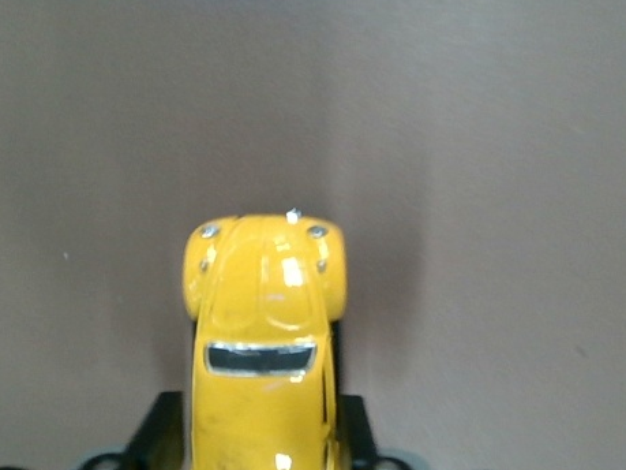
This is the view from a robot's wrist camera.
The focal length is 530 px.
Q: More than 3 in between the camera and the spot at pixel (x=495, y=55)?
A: yes
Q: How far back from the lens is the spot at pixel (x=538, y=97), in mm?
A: 163 mm
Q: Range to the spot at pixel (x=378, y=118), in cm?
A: 16.4 cm
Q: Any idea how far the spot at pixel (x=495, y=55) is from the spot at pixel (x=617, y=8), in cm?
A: 3.9 cm
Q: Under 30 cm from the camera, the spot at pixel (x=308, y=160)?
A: yes
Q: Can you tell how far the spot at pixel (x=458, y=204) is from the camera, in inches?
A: 6.5 in
